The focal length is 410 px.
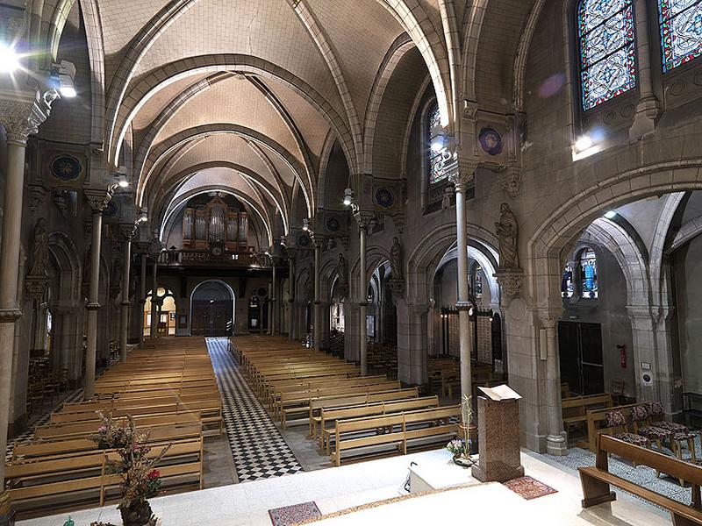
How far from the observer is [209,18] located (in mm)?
11844

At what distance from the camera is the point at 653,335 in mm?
10477

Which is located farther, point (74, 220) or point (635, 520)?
point (74, 220)

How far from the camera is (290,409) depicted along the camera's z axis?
9.80m

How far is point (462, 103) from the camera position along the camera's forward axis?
8297mm

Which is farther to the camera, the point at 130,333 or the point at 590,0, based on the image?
the point at 130,333

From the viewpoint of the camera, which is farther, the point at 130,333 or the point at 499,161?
the point at 130,333

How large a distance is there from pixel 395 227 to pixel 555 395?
7.65 m

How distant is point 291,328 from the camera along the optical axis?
24.3 meters

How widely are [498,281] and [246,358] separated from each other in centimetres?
1147

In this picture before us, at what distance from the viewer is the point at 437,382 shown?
1493 cm

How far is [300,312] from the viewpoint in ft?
80.6

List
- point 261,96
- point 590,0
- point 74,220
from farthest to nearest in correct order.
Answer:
point 261,96 > point 74,220 > point 590,0

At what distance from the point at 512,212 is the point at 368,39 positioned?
22.2 feet

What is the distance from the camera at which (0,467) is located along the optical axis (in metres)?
5.07

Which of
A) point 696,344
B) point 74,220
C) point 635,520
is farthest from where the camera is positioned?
point 74,220

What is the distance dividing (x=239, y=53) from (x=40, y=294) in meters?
9.08

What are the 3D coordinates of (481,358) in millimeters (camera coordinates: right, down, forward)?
(6031, 4407, 19109)

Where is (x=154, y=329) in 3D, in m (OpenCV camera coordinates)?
(-14.38, 4.86, 30.27)

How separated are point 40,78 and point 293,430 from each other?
8.18 m

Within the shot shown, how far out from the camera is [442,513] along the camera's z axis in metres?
4.67

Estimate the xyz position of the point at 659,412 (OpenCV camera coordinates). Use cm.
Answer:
(623, 302, 834)

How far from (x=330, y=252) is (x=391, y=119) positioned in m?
8.83
